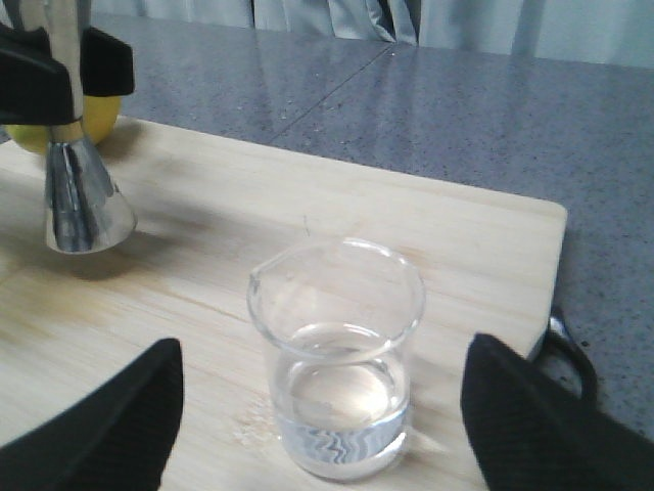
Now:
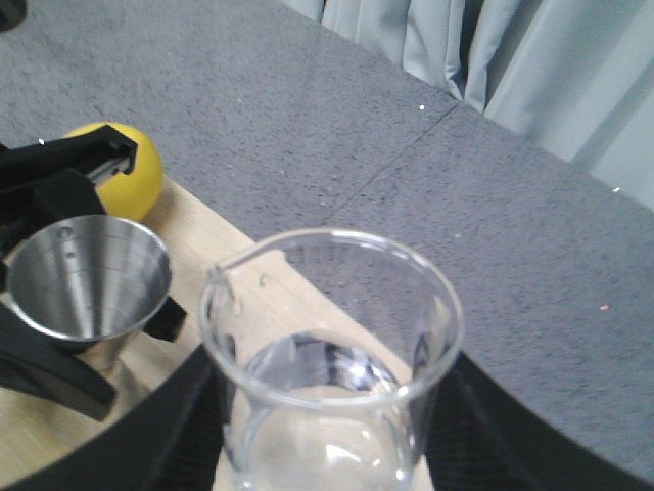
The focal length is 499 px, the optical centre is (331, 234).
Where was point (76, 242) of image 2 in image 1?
out of view
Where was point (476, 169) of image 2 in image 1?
[422, 74]
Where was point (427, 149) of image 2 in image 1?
[372, 73]
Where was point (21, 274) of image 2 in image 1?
moved
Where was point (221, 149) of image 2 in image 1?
[180, 106]
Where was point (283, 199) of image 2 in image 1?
[245, 122]
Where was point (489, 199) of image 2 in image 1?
[440, 88]
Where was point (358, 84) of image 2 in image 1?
[297, 51]
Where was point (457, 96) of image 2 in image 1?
[389, 39]
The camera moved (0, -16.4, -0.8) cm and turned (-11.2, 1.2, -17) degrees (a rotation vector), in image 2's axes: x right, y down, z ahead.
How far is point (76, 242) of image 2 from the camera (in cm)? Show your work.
Same point in image 1: out of view, so can't triangulate
Depth by eye ≈ 16.4 cm
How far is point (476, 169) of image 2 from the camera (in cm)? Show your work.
Same point in image 1: (422, 74)
Lens distortion: small
Corrected for the turn = (422, 74) rotated by (11.2, -1.2, 17) degrees = (479, -4)
Shift in y = -4 − 169 = -173 px
Pixels from centre = -4 − 234 = -238 px
Depth = (focal length × move down − pixels from centre × move ahead) ÷ shift = (499 × (-16.4) − (-238) × (-0.8)) ÷ (-173) = (-8183.6 − 190.4) ÷ (-173) = -8374 ÷ (-173) = 48.4 cm
